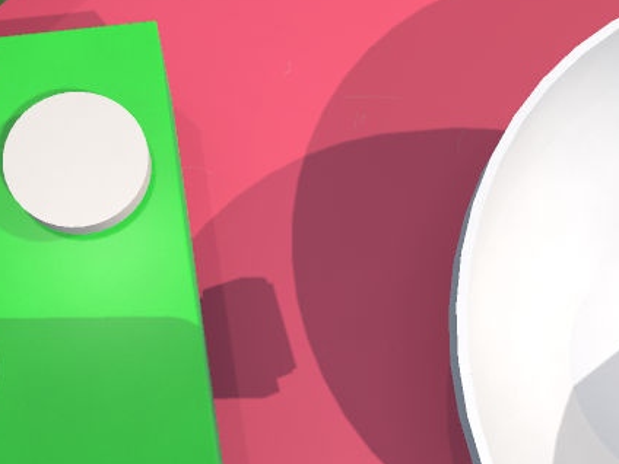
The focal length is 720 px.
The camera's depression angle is 73 deg.
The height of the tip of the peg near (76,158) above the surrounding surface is 0.7cm.
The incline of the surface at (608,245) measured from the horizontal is 32 deg.
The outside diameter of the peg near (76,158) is 3.8cm.
